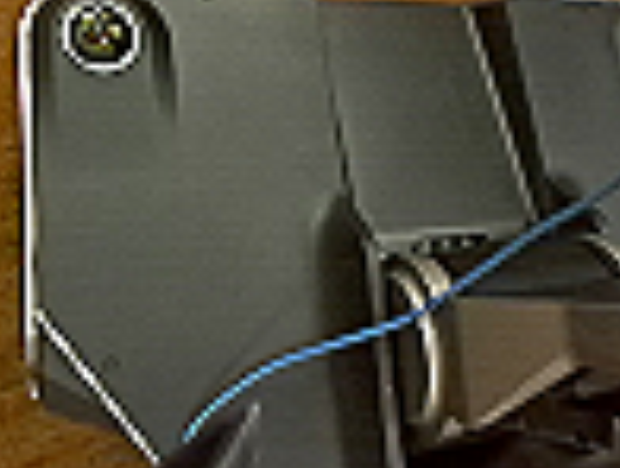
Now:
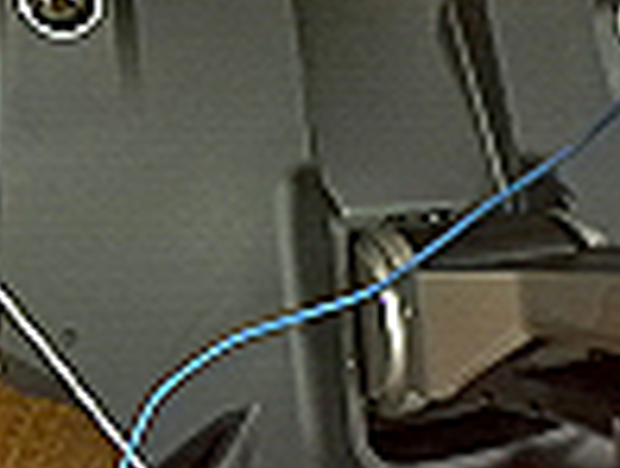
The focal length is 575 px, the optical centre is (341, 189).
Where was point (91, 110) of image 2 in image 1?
[131, 142]
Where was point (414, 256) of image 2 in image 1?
[452, 285]
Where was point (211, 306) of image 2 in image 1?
[250, 333]
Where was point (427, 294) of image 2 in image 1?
[467, 322]
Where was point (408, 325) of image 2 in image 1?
[446, 352]
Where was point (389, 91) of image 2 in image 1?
[416, 116]
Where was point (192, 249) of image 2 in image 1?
[230, 277]
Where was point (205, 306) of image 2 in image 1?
[244, 333]
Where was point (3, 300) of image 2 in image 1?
[47, 330]
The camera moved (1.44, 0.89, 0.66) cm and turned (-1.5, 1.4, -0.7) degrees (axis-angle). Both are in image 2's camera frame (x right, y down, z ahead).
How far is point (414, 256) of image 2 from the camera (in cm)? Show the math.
In image 1: (452, 285)
Lens distortion: small
Corrected for the turn = (452, 285) rotated by (1.5, -1.4, 0.7) degrees = (436, 270)
Parallax in x = 436 - 414 = 22 px
Pixels from centre = 436 - 341 = 95 px
Depth = (focal length · move right - pixels from centre · move ahead) / parallax = (575 · 1.44 - 95 · 0.66) / 22 = (828 - 62.7) / 22 = 765.3 / 22 = 34.8 cm
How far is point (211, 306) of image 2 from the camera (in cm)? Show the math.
In image 1: (250, 333)
Lens distortion: small
Corrected for the turn = (250, 333) rotated by (1.5, -1.4, 0.7) degrees = (234, 316)
Parallax in x = 234 - 211 = 23 px
Pixels from centre = 234 - 341 = -107 px
Depth = (focal length · move right - pixels from centre · move ahead) / parallax = (575 · 1.44 - (-107) · 0.66) / 23 = (828 - (-70.62)) / 23 = 898.62 / 23 = 39.1 cm
